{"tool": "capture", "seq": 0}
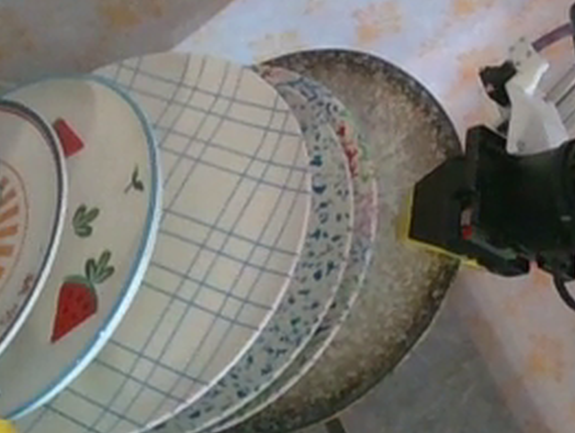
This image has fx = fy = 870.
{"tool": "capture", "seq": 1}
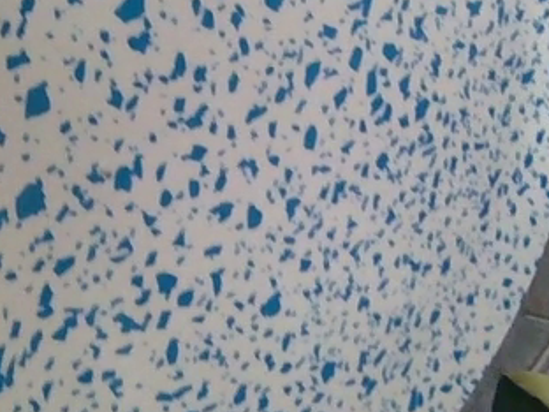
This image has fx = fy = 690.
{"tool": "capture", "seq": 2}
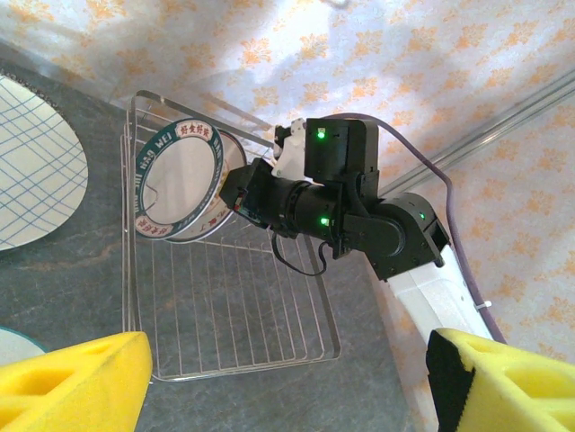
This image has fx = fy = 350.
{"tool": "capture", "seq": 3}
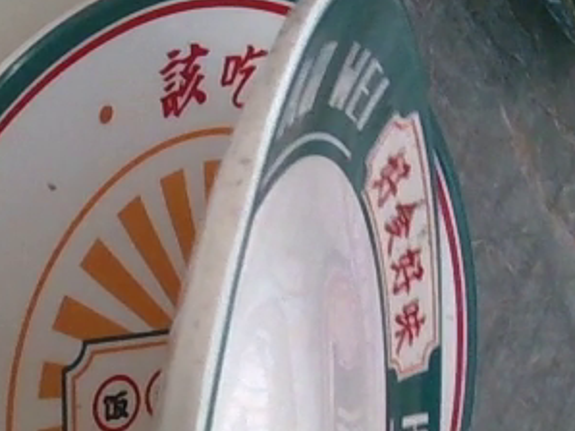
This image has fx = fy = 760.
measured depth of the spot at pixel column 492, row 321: 11.6 in
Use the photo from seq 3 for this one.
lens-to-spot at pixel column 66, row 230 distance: 5.0 in
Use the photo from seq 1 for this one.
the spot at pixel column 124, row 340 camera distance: 6.2 in
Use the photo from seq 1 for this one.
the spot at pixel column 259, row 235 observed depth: 7.1 in
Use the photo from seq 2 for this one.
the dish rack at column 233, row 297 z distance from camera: 23.1 in
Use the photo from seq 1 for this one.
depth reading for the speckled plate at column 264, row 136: 6.7 in
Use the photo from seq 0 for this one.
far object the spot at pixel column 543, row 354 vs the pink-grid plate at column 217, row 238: the spot at pixel column 543, row 354
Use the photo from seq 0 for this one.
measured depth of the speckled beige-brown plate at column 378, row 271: 20.4 in
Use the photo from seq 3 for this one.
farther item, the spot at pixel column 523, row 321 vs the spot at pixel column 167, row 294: the spot at pixel column 523, row 321
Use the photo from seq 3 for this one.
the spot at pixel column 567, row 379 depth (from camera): 13.9 in
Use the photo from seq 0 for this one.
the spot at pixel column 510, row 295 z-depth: 38.0 in
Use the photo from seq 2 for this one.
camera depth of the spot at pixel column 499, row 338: 12.4 in
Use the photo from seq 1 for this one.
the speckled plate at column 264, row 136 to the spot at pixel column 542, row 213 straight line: 6.2 in
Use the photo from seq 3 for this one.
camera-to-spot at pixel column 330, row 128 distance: 5.4 in
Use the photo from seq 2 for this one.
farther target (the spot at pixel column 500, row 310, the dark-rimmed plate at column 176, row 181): the spot at pixel column 500, row 310
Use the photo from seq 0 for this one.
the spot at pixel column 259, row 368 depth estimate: 18.6 in
